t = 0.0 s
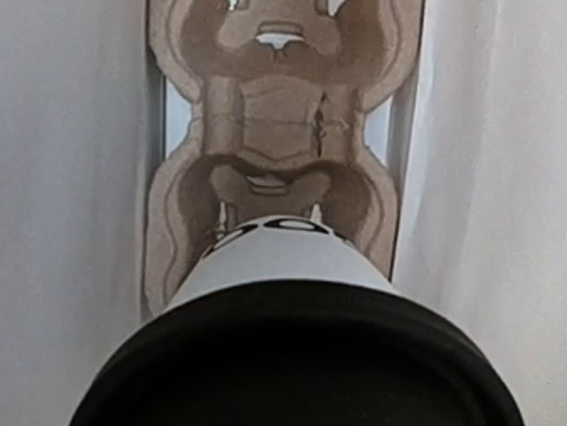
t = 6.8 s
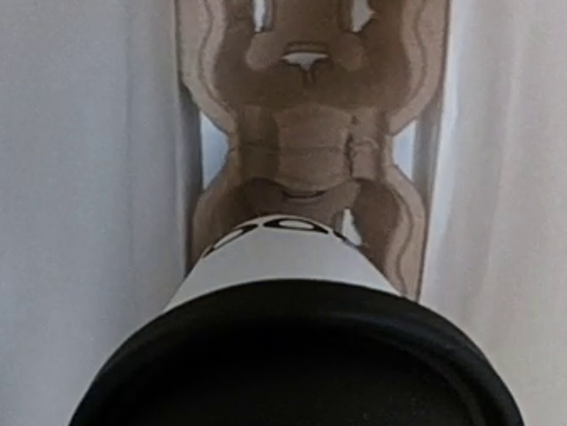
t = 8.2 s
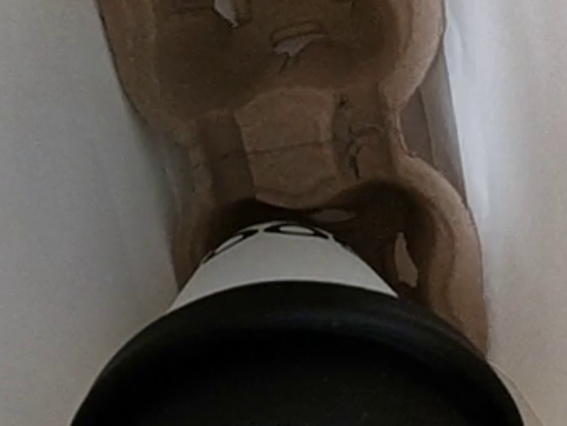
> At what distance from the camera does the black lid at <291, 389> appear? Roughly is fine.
In this image, the depth of the black lid at <291, 389> is roughly 76 millimetres.
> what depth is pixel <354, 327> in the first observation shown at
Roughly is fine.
The distance between the lens and pixel <354, 327> in the first observation shown is 87 millimetres.
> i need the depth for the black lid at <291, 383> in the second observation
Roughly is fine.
Seen from the camera, the black lid at <291, 383> in the second observation lies at a depth of 81 millimetres.
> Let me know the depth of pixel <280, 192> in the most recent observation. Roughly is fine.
The range from the camera to pixel <280, 192> in the most recent observation is 220 millimetres.
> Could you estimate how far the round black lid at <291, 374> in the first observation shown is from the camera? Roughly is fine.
The round black lid at <291, 374> in the first observation shown sits 80 millimetres from the camera.
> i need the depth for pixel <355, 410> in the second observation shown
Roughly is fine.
The picture puts pixel <355, 410> in the second observation shown at a depth of 78 millimetres.
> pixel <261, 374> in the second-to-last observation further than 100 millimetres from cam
Nope
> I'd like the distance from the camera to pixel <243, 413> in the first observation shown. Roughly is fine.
The depth of pixel <243, 413> in the first observation shown is 73 millimetres.
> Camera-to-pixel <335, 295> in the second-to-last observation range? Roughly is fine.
The estimated depth of pixel <335, 295> in the second-to-last observation from the camera is 92 millimetres.
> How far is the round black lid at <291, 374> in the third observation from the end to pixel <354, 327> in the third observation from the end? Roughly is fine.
Straight-line distance, the round black lid at <291, 374> in the third observation from the end to pixel <354, 327> in the third observation from the end: 13 millimetres.
